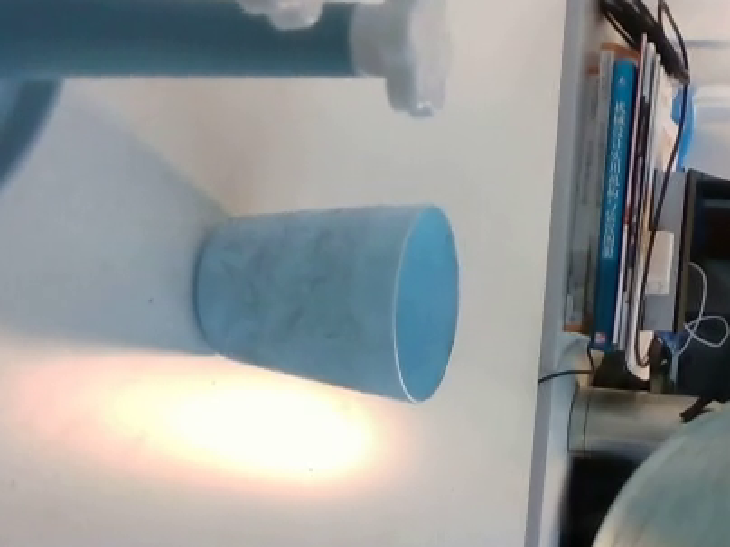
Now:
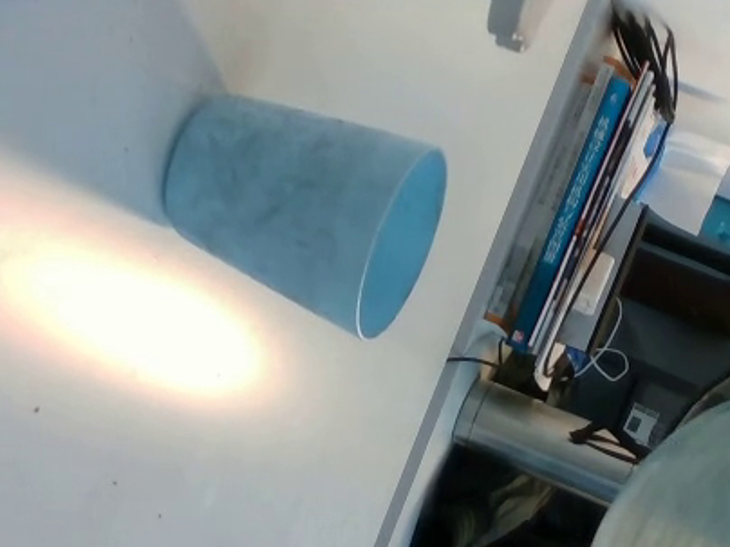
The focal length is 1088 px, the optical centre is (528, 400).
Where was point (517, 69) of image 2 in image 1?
[517, 88]
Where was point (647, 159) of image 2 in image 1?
[676, 126]
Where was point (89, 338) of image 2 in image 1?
[173, 477]
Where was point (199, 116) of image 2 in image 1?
[210, 246]
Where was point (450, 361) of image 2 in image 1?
[543, 382]
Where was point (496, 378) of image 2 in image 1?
[595, 382]
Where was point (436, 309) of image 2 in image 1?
[510, 338]
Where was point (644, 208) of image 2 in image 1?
[688, 173]
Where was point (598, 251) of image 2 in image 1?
[654, 231]
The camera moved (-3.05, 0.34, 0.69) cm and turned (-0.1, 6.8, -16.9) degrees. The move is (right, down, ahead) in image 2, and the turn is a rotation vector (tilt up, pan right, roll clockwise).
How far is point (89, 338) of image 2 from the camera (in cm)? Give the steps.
Same point in image 1: (173, 477)
Lens distortion: small
With the camera's turn undone = (173, 477) rotated by (0.1, -6.8, 16.9) degrees = (18, 348)
Parallax in x = 18 − 89 = -71 px
Pixels from centre = 18 − 528 = -510 px
Depth = (focal length × move right − pixels from centre × move ahead) ÷ parallax = (1088 × (-3.05) − (-510) × 0.69) ÷ (-71) = (-3318.4 − (-351.9)) ÷ (-71) = -2966.5 ÷ (-71) = 41.8 cm
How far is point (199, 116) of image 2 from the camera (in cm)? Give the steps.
Same point in image 1: (210, 246)
Lens distortion: small
With the camera's turn undone = (210, 246) rotated by (0.1, -6.8, 16.9) degrees = (128, 129)
Parallax in x = 128 − 199 = -71 px
Pixels from centre = 128 − 528 = -400 px
Depth = (focal length × move right − pixels from centre × move ahead) ÷ parallax = (1088 × (-3.05) − (-400) × 0.69) ÷ (-71) = (-3318.4 − (-276)) ÷ (-71) = -3042.4 ÷ (-71) = 42.9 cm
